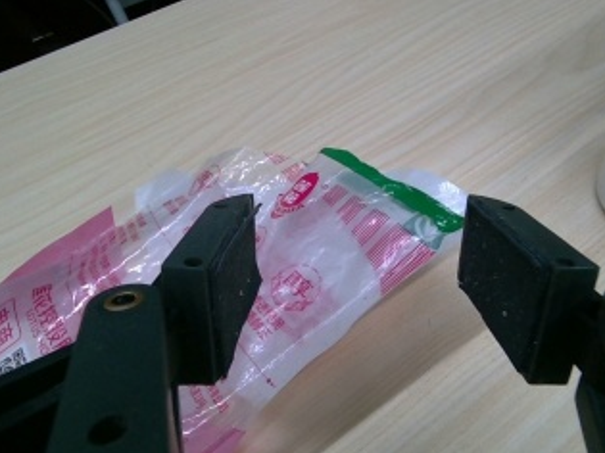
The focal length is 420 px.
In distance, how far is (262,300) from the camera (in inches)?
6.39

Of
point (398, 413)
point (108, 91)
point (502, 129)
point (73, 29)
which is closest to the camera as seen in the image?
point (398, 413)

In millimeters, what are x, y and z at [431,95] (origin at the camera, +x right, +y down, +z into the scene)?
(86, -88, 273)

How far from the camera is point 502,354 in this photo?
0.530 feet

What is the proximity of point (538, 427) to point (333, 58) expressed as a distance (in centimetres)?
27.8

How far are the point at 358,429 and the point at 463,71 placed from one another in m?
0.242

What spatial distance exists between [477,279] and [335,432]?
0.309ft

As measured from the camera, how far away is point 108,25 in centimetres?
159.6

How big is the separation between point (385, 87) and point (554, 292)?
0.244 m

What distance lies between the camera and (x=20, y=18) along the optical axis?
170.2 centimetres

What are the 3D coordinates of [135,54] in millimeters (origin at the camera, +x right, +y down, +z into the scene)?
(-151, -156, 387)

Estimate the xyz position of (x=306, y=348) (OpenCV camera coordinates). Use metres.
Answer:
(0.002, 0.043, 0.147)

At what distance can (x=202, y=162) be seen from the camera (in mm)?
272

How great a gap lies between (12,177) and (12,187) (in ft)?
0.038

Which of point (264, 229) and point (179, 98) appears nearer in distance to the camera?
point (264, 229)

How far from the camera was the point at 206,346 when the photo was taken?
7.9 cm

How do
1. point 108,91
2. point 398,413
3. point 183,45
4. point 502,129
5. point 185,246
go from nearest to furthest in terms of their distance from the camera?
point 185,246, point 398,413, point 502,129, point 108,91, point 183,45

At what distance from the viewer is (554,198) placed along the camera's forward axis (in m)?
0.203

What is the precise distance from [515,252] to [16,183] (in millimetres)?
322

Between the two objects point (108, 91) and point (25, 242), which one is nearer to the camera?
point (25, 242)

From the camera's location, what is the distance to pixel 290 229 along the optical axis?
0.589 feet

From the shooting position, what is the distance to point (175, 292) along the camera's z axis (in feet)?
0.252

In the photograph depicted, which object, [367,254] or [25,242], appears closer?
[367,254]
